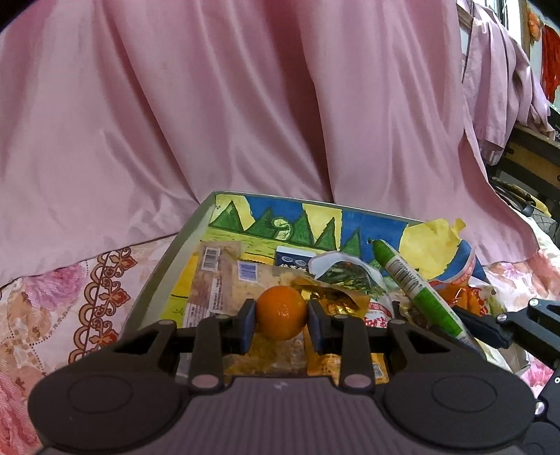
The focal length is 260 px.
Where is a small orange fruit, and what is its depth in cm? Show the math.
Pixel: (280, 307)
Opposite edges: (281, 285), (281, 340)
Size in the image = 340 - 285 = 55 px
Actual size ≈ 3.1 cm
Depth = focal length × actual size / size in the image = 260 × 3.1 / 55 = 14.7 cm
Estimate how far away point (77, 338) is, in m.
0.16
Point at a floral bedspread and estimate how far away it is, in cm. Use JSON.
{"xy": [63, 302], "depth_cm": 18.0}
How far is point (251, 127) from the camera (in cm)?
35.1
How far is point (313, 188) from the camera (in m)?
0.41
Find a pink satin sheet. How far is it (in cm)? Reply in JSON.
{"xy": [135, 108], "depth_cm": 28.0}
